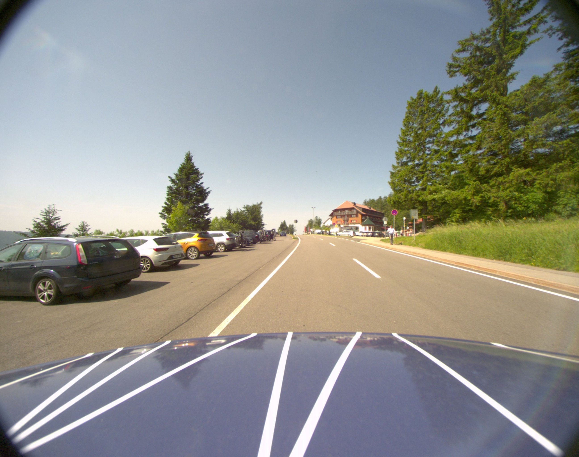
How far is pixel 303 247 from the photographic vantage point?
18392 millimetres

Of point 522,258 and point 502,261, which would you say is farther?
point 502,261

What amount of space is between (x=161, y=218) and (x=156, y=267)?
18.4 meters

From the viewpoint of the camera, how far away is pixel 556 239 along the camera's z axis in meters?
7.65

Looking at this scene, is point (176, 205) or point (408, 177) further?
point (408, 177)

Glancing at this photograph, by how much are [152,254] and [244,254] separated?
637 centimetres

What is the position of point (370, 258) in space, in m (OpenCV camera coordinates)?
(4.34, 1.50, 11.04)

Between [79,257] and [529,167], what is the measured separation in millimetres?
27198

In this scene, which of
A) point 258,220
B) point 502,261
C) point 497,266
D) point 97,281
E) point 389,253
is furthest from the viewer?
point 258,220

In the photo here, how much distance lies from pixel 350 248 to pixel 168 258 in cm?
1295

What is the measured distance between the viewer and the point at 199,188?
24.7 metres

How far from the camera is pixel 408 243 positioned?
17770mm

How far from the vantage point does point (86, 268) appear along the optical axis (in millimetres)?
4600

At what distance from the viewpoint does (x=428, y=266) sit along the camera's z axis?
857 cm

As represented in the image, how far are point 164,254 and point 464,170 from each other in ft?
83.8

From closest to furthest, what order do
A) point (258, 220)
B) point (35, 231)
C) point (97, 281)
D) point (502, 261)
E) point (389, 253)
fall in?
1. point (97, 281)
2. point (502, 261)
3. point (389, 253)
4. point (35, 231)
5. point (258, 220)

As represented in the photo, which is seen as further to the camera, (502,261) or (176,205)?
(176,205)

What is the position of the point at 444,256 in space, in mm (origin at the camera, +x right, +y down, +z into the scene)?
(8196, 1393, 10799)

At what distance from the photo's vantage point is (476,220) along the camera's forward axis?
64.4ft

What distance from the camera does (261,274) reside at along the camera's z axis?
7687 mm

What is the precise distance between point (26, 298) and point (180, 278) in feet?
11.1

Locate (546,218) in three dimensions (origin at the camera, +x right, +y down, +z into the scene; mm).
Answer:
(18061, -885, 14383)

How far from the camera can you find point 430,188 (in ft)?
72.4
